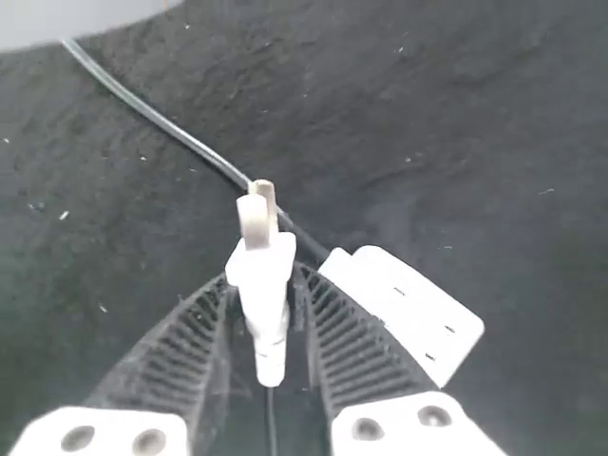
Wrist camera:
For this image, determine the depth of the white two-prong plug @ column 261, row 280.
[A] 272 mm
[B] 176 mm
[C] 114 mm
C
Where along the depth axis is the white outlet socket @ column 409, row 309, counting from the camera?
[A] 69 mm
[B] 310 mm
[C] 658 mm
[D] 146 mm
D
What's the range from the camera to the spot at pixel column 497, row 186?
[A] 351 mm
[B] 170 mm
B
